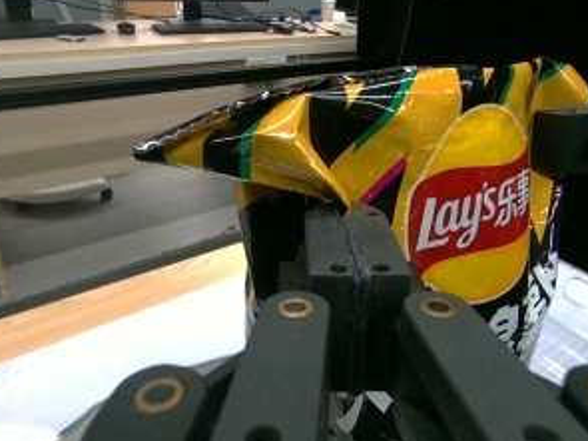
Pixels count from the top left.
the spot at pixel (577,80) z distance from camera: 16 cm
the chip bag at (461,204) depth from viewpoint: 16 cm
viewer distance to the spot at pixel (587,136): 15 cm
which nearer the spot at pixel (72,304) or the spot at pixel (136,194): the spot at pixel (72,304)
the spot at pixel (22,68) depth value: 114 cm
closest between the spot at pixel (142,214) and the spot at pixel (449,252): the spot at pixel (449,252)
spatial distance the spot at pixel (449,252) to the chip bag at (461,204): 2 cm
